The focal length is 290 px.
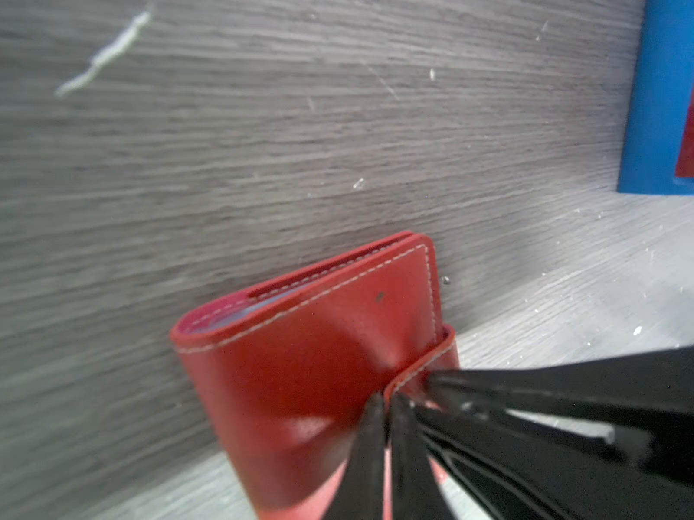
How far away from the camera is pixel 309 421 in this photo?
74 mm

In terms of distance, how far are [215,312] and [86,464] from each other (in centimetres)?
4.7

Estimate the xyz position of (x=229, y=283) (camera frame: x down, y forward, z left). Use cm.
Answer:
(0.6, 8.2, 3.1)

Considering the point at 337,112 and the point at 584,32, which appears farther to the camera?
the point at 584,32

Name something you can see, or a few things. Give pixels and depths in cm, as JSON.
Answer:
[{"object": "small blue plastic stand", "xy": [661, 99], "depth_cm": 12.9}]

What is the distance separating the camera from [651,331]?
0.220 meters

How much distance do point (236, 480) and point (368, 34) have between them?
0.131 m

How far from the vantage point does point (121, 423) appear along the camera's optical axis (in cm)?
8.0

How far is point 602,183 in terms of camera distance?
5.66 inches

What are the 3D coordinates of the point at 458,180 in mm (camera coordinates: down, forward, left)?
(-28, 104, -42)

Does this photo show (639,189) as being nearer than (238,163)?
No

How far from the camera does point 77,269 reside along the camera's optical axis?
69 millimetres

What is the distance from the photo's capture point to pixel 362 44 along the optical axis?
0.263 ft

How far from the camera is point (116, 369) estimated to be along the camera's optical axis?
0.251 ft

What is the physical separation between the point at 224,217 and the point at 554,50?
0.139 m

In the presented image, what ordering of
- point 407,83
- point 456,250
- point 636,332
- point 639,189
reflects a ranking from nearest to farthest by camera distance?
point 407,83 → point 456,250 → point 639,189 → point 636,332

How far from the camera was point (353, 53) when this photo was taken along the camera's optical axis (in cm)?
8.0

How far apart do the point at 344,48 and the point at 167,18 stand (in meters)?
0.040
